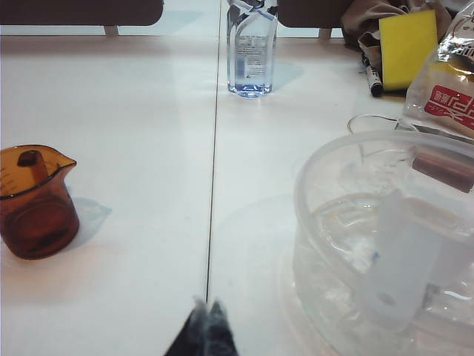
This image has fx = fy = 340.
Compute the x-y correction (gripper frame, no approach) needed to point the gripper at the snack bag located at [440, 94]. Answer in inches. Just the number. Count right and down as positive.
+8.0, +1.0

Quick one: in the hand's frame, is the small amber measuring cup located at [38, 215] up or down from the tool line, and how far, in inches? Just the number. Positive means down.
+2.2

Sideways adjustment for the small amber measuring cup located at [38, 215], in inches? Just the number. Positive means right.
-5.0

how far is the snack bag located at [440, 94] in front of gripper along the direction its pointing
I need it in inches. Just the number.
10.9

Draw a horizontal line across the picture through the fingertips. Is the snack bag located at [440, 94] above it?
yes

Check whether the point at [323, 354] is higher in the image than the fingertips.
no

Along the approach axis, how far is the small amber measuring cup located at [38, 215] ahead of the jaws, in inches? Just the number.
4.4

